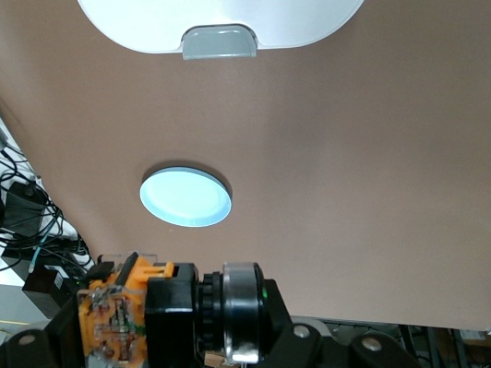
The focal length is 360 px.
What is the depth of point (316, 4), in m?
0.275
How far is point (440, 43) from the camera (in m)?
0.438
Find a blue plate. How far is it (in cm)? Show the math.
Location: (185, 195)
Opposite edges: (139, 190), (231, 203)
Apparent span = √((231 − 139)² + (203 − 190)²) = 93 px
Physical span ≈ 18.6 cm
Depth = focal length × physical span / apparent span = 360 × 18.6 / 93 = 72.0 cm
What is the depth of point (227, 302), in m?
0.123
